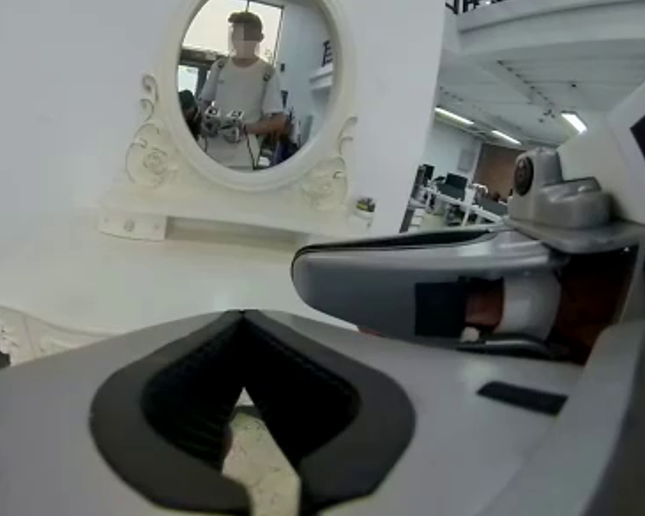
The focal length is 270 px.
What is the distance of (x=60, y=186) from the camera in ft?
1.586

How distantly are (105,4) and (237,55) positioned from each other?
390 millimetres

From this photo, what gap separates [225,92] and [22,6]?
66.8cm

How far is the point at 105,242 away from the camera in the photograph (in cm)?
48.2

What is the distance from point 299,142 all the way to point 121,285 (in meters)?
0.582

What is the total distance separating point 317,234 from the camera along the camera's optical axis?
726mm

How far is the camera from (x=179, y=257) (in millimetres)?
555

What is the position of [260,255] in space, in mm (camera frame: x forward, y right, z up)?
(696, -159, 4)

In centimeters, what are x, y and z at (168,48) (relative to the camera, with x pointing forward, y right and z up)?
(43.1, -34.7, 49.6)

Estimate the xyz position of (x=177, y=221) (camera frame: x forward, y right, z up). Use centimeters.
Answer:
(66.0, -39.5, 8.7)

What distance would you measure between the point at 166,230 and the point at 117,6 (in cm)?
61.4

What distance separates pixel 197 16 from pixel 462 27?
133.83 inches

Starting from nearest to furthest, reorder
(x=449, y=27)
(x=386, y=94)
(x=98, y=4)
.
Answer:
(x=98, y=4) < (x=386, y=94) < (x=449, y=27)

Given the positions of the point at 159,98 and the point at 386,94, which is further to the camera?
the point at 386,94

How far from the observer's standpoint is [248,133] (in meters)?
0.639

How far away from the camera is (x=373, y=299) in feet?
0.365

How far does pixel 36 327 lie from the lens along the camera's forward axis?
0.956 feet

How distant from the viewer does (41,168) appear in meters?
0.437

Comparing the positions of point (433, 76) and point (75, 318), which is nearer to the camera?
point (75, 318)

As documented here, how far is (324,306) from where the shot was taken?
130 millimetres

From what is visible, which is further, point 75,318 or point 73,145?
point 73,145

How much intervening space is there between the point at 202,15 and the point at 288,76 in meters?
0.290

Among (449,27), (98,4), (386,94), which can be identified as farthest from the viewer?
(449,27)
